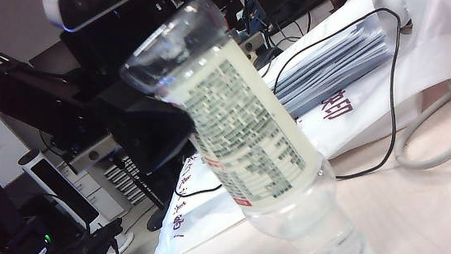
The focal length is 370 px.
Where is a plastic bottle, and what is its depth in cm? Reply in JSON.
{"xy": [196, 70], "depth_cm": 17.5}
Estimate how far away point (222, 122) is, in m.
0.185
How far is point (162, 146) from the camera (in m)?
0.254
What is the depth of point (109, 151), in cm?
26.2
